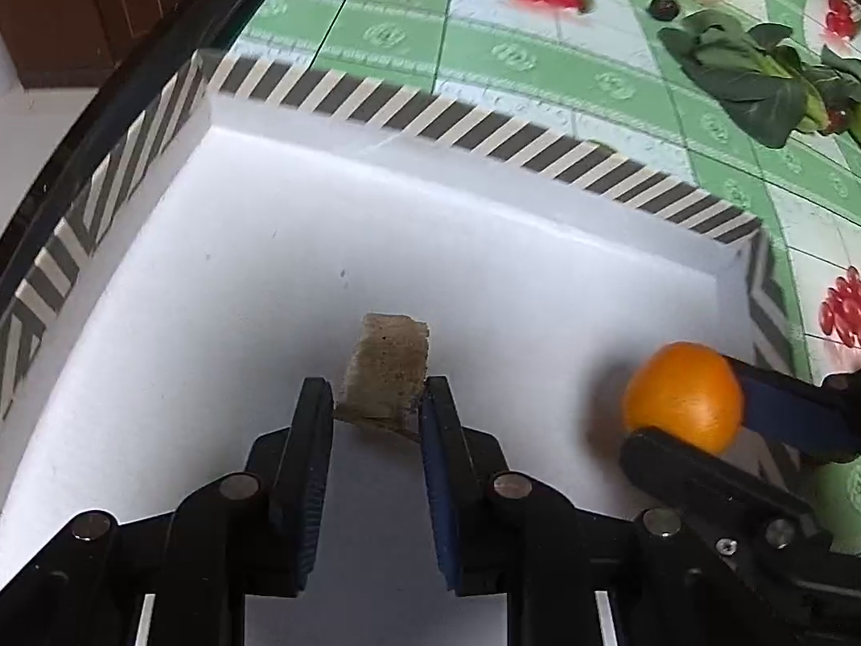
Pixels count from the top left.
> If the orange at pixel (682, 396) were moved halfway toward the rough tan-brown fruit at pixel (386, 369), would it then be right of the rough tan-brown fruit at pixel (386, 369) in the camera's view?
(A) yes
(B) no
(A)
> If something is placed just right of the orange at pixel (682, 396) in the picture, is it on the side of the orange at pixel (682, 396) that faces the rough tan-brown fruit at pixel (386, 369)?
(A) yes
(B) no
(B)
